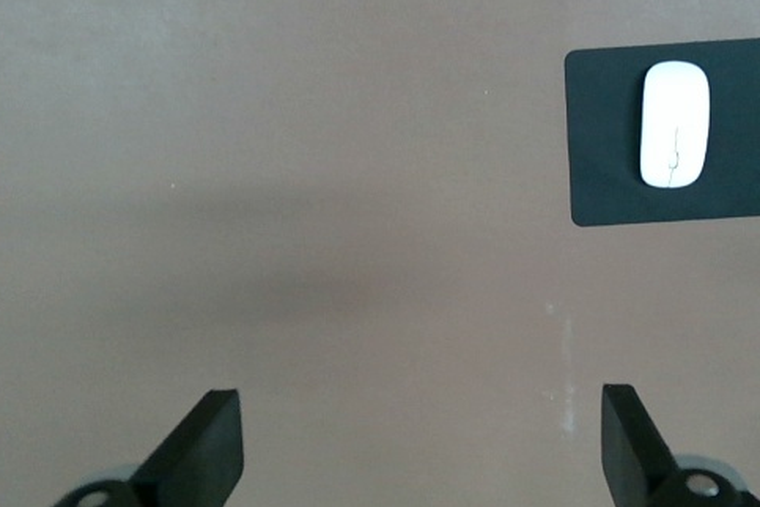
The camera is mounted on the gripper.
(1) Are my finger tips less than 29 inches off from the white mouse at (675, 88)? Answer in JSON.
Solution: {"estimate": true}
